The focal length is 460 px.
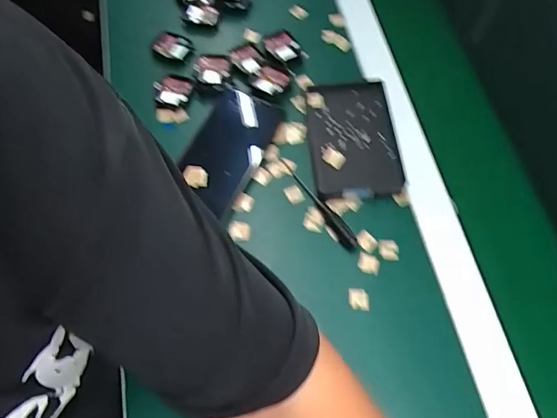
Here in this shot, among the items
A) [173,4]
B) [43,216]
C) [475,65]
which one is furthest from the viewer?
[475,65]

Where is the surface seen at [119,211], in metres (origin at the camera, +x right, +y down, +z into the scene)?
(-0.074, 0.001, 0.214)

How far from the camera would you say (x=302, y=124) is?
514 mm

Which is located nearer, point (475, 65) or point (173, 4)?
point (173, 4)

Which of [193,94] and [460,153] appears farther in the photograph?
[460,153]

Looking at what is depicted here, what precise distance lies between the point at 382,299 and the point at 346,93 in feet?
0.752

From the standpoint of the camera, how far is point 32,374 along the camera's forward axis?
0.233m

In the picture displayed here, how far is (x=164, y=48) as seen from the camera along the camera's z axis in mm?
556

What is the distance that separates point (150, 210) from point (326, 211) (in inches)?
10.43

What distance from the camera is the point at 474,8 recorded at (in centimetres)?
108.0

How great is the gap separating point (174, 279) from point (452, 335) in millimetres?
344

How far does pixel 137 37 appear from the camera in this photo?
26.66 inches

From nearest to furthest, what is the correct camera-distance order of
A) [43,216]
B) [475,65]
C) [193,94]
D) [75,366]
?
[43,216] → [75,366] → [193,94] → [475,65]

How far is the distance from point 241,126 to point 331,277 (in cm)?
19.9

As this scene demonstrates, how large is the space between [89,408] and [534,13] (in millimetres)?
1267

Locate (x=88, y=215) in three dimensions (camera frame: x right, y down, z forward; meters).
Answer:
(-0.087, 0.003, 0.211)

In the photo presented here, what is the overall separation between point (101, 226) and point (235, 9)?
450 mm

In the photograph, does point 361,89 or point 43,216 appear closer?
point 43,216

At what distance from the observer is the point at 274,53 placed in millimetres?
543

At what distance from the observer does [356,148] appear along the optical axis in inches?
19.38

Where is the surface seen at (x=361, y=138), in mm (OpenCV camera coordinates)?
(89, -75, 495)

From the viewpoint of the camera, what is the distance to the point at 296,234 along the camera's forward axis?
470 millimetres

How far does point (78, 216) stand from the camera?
0.210m
